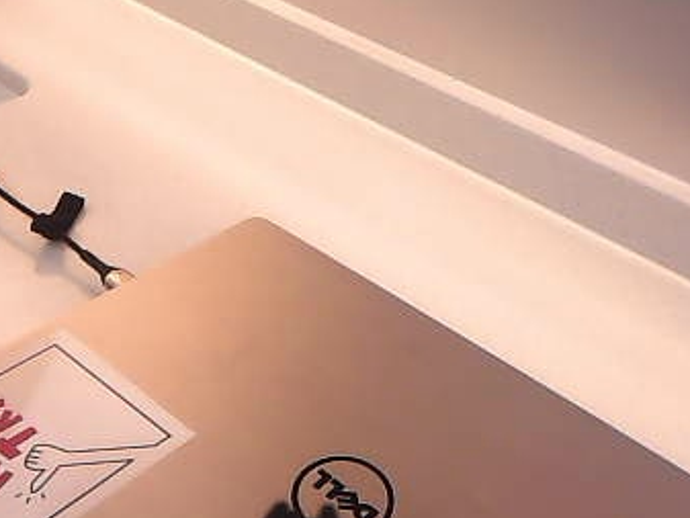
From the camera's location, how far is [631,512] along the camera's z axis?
383 mm

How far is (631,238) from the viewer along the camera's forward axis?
1.845ft

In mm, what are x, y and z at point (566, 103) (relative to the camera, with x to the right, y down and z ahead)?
(138, -97, 568)

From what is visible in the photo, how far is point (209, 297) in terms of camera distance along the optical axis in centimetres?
46.1

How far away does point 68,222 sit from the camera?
525mm

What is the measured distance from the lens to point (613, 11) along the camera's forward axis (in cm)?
52.0

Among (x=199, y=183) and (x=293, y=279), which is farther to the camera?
(x=199, y=183)

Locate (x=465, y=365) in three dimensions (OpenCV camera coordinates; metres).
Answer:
(0.057, 0.050, 0.442)

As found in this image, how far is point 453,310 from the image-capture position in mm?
506

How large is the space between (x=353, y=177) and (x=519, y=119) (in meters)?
0.113

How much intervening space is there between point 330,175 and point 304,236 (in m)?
0.071

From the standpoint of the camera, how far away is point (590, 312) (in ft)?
1.694

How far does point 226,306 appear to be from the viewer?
45.8 centimetres

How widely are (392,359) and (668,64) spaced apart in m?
0.236

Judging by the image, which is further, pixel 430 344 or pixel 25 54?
pixel 25 54

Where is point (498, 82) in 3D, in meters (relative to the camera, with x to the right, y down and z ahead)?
(0.100, -0.115, 0.595)

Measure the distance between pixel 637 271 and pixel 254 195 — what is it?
0.236 metres

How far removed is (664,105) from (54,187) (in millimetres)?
361

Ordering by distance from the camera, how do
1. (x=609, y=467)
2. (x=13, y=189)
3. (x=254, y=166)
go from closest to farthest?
(x=609, y=467), (x=13, y=189), (x=254, y=166)

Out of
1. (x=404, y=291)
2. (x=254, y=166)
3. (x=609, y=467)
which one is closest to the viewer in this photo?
(x=609, y=467)

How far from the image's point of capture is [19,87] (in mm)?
662

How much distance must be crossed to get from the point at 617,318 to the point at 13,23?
51.1 cm

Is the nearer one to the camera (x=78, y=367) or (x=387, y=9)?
(x=78, y=367)
